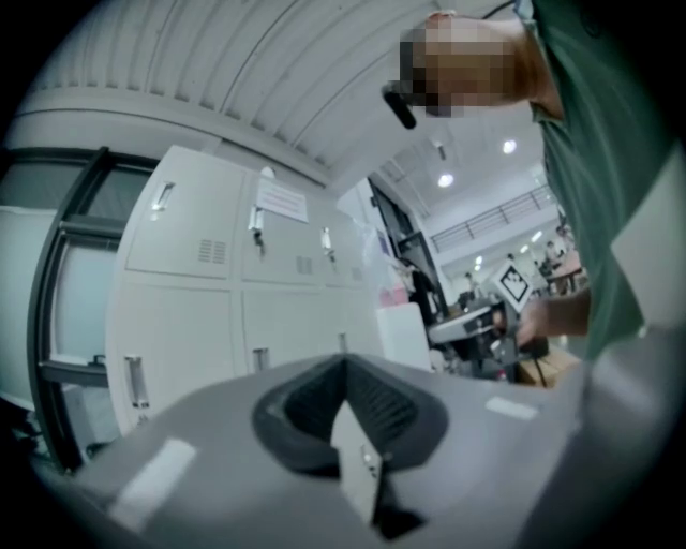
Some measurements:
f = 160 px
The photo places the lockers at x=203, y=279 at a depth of 310 mm.
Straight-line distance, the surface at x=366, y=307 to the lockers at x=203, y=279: 613 mm.
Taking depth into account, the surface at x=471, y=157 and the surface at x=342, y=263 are 6116 mm apart.
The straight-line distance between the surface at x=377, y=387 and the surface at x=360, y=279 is 697 mm.
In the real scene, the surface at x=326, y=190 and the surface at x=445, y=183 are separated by 5308 mm, point to point.
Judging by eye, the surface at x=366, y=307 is 723 mm from the camera.
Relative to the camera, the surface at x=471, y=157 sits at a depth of 3571 mm.
